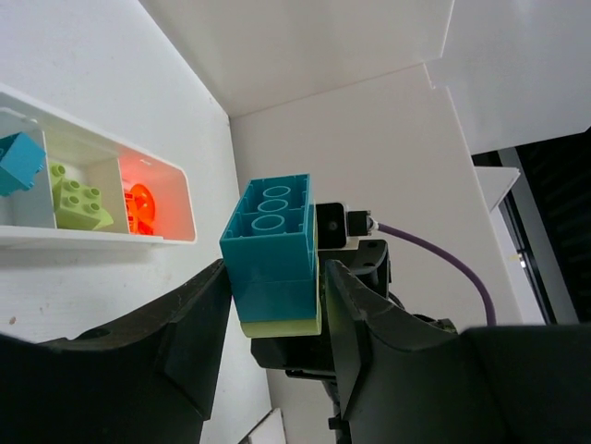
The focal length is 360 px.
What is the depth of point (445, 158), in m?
0.828
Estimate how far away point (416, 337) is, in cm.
7.0
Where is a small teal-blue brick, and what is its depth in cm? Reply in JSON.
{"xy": [261, 301], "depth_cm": 14.4}
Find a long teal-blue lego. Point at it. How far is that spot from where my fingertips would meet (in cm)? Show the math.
Where the fingertips would meet: at (283, 266), depth ≈ 14.9 cm
Long teal-blue lego: at (268, 242), depth ≈ 12.8 cm
Ahead = object depth - fingertip depth = 12.8 - 14.9 = -2.1 cm
Right of the fingertips ≈ -0.4 cm
Down from the fingertips ≈ -1.1 cm
Total distance = sqrt(ahead^2 + right^2 + down^2) = sqrt((-2.1)^2 + (-0.4)^2 + (-1.1)^2) = 2.4 cm
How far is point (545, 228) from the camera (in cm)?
329.8
